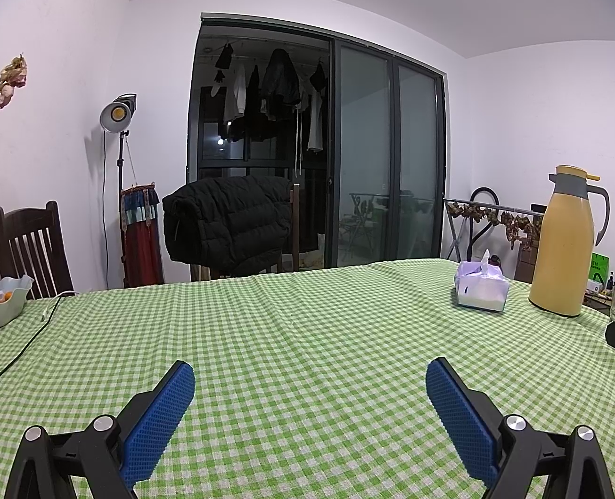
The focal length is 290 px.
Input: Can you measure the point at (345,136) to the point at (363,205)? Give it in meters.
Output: 0.58 m
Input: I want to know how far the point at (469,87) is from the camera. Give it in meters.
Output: 2.46 m
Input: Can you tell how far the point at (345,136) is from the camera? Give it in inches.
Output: 85 in
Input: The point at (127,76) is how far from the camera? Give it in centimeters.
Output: 132 cm
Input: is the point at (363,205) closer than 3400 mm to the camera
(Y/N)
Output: Y
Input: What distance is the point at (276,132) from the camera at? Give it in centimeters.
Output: 333 cm
